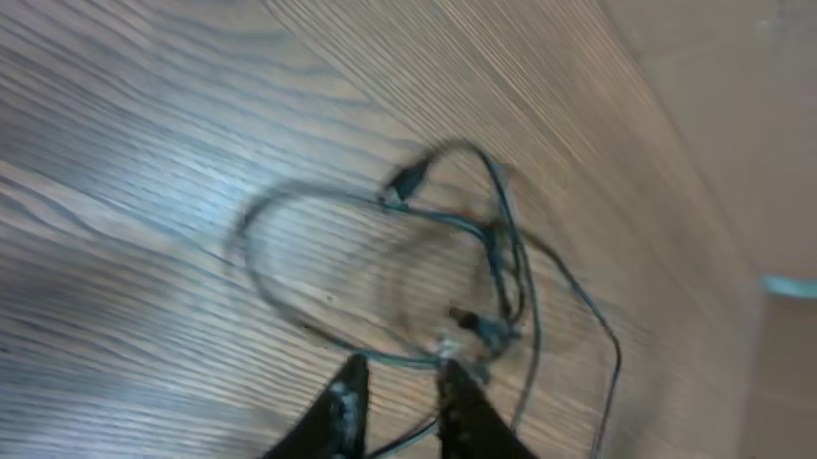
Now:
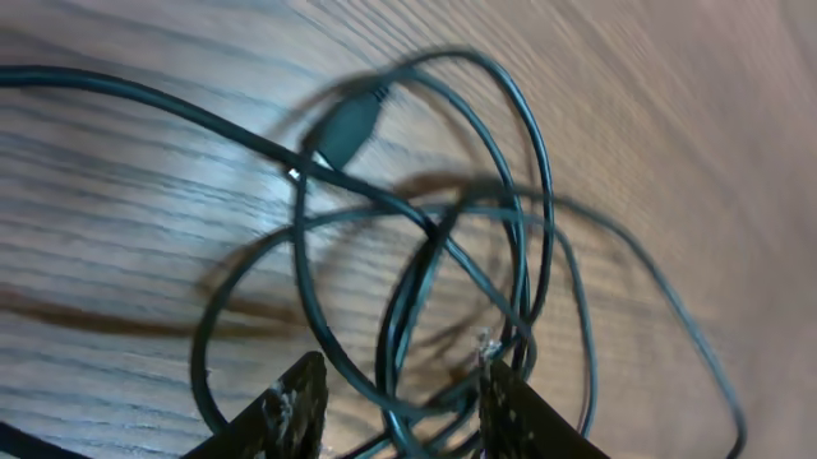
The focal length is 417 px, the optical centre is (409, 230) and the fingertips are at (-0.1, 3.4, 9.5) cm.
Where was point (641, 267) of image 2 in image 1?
[551, 258]
